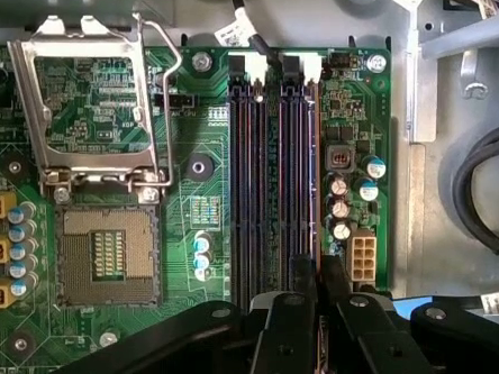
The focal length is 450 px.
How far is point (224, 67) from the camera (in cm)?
18.2
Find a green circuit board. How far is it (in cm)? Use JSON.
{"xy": [89, 93], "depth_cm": 18.1}
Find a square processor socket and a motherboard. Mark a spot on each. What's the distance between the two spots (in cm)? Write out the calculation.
Square processor socket: at (109, 261), depth ≈ 18.4 cm
Motherboard: at (46, 270), depth ≈ 18.4 cm
Gap across the image ≈ 2.7 cm
Depth gap = 18.4 - 18.4 = 0.0 cm
Distance = √(gap across the image² + depth gap²) = √(2.7² + 0.0²) = 2.7 cm
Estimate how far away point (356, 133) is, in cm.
18.7
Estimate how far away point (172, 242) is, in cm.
18.6
